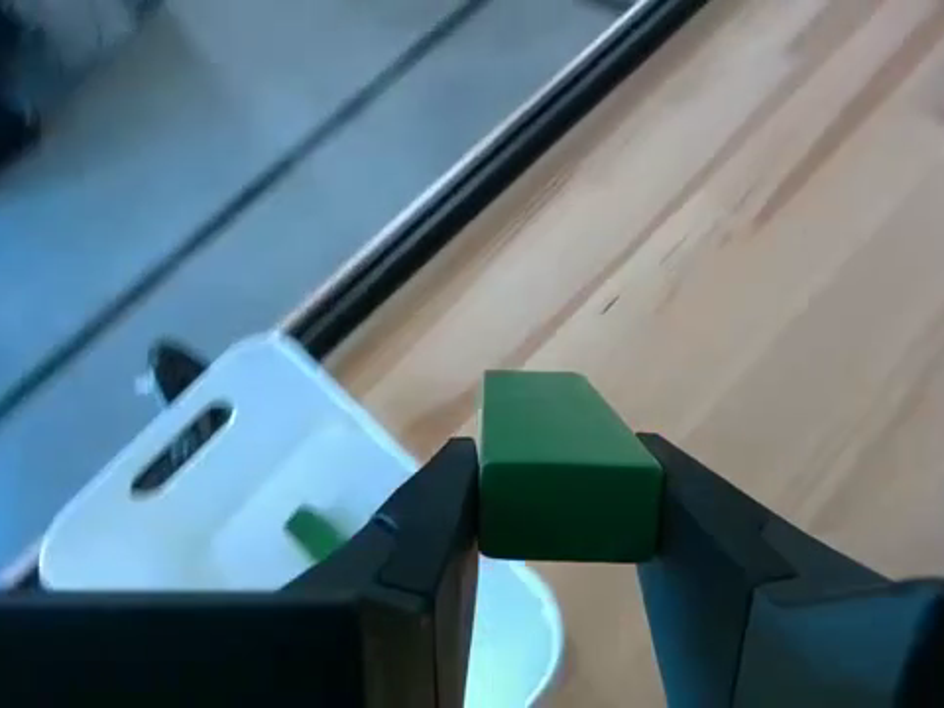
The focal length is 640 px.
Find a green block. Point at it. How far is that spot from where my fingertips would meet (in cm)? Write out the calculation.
Where the fingertips would meet: pixel (556, 471), depth ≈ 11.0 cm
Green block: pixel (569, 471), depth ≈ 8.6 cm
Ahead = object depth - fingertip depth = 8.6 - 11.0 = -2.4 cm
Right of the fingertips ≈ 0.0 cm
Down from the fingertips ≈ -0.4 cm
Total distance = √(ahead² + right² + down²) = √((-2.4)² + 0.0² + (-0.4)²) = 2.4 cm
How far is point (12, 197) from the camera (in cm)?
207.7
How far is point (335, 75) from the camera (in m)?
1.966
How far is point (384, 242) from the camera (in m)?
0.380
